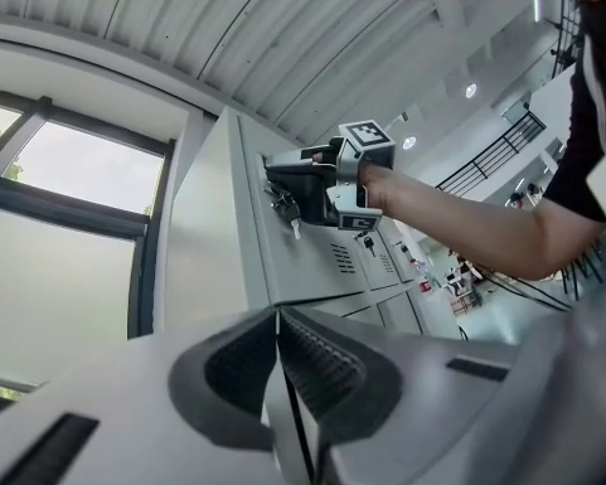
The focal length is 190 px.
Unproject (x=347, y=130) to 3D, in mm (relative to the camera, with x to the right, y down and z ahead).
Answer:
(70, -164, 252)

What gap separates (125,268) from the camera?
0.65 meters

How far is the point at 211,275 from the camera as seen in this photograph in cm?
26.2

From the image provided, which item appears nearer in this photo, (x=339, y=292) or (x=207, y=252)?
(x=207, y=252)

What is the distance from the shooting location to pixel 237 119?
0.36 m

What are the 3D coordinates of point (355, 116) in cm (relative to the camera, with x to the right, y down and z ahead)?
(56.7, -122.8, 163.1)

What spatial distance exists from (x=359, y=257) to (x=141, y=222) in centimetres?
94.2

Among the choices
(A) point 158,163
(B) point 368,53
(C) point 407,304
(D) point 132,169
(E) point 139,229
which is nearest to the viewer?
(C) point 407,304

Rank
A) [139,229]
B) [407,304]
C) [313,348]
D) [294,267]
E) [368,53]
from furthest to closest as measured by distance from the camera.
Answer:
[368,53] > [139,229] > [407,304] > [294,267] > [313,348]

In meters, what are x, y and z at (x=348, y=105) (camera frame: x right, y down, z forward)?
(0.470, -1.267, 1.504)

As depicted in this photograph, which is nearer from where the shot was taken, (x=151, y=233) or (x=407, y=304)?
(x=407, y=304)

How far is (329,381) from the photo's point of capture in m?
0.08

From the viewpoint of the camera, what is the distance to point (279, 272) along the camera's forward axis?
0.25 m

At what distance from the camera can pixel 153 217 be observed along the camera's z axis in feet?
2.41

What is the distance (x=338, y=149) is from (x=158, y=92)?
129.6 cm

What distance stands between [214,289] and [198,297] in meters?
0.07

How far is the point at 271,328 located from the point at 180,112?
1.35m

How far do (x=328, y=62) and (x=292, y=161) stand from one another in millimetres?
1540

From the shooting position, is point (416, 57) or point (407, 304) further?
point (416, 57)

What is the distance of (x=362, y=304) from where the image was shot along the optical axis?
1.225ft

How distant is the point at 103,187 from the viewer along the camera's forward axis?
64.6cm

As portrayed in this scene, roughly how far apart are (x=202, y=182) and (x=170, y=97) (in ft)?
3.51

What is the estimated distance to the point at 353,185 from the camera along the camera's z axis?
24.5 centimetres
